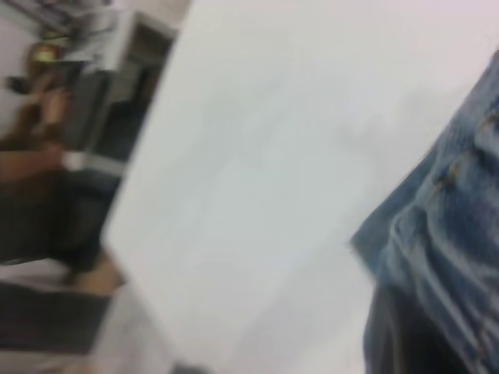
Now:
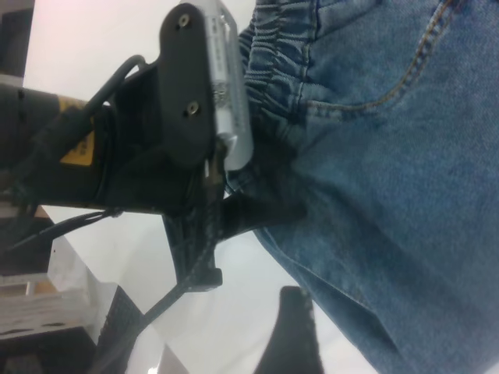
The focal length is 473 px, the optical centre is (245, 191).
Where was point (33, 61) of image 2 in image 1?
[145, 139]
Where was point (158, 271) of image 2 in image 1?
[264, 352]
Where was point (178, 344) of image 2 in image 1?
out of view
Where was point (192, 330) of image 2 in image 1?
out of view
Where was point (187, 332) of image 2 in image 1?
out of view
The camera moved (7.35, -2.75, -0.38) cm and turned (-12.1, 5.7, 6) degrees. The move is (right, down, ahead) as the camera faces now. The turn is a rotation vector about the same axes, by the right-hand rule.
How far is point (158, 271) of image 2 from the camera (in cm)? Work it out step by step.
Match in image 1: (264, 352)
Lens distortion: small
With the camera's turn undone = (264, 352) rotated by (12.1, -5.7, -6) degrees = (228, 246)
Shift in x = 228 − 158 = 70 px
Pixels from centre = 228 − 245 = -17 px
Depth = (focal length × move right − pixels from centre × move ahead) ÷ shift = (473 × 7.35 − (-17) × (-0.38)) ÷ 70 = (3476.55 − 6.46) ÷ 70 = 3470.09 ÷ 70 = 49.6 cm
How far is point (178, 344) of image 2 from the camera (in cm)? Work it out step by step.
Match in image 1: out of view, so can't triangulate
Depth by eye ≈ 47.1 cm
